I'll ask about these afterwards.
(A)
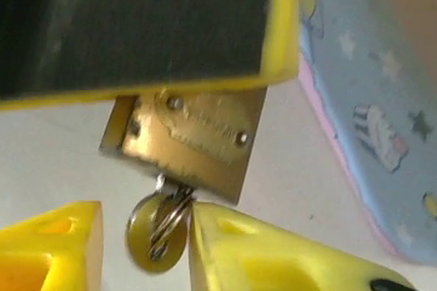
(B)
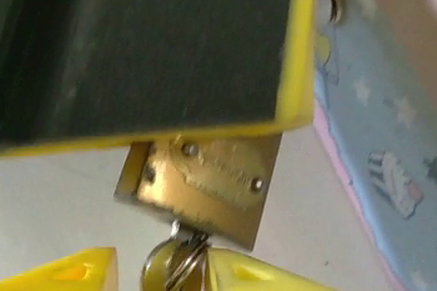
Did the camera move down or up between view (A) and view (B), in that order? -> up
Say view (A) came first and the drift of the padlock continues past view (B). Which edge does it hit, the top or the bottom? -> the bottom
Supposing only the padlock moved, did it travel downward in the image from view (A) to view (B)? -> yes
